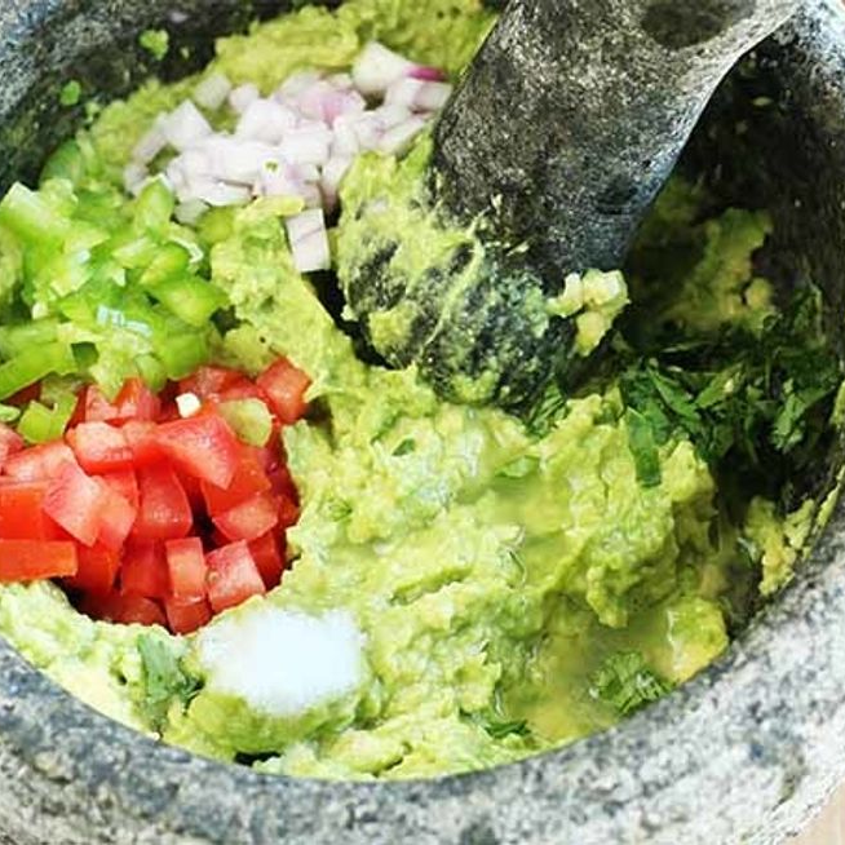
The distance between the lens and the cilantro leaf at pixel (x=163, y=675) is 49 centimetres.
